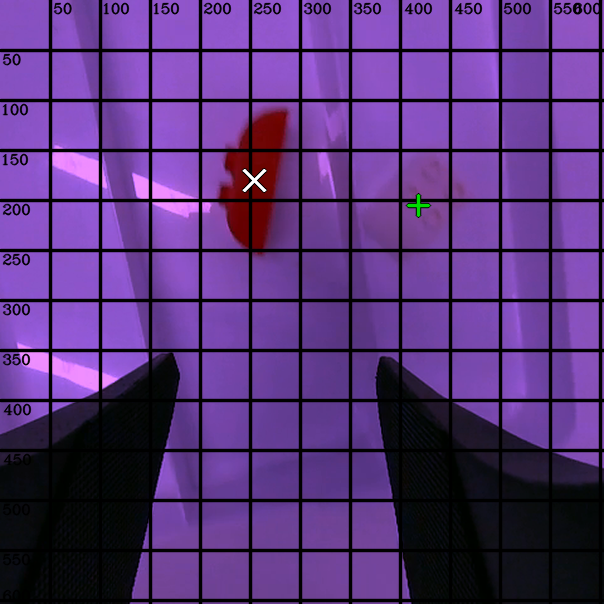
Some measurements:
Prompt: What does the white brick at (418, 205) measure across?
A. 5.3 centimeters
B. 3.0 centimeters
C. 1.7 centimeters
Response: A

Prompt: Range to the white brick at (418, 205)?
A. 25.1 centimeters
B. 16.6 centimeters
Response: A

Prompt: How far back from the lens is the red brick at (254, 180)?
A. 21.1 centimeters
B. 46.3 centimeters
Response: A

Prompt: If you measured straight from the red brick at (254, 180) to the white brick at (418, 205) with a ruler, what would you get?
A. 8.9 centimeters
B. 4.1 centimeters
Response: A

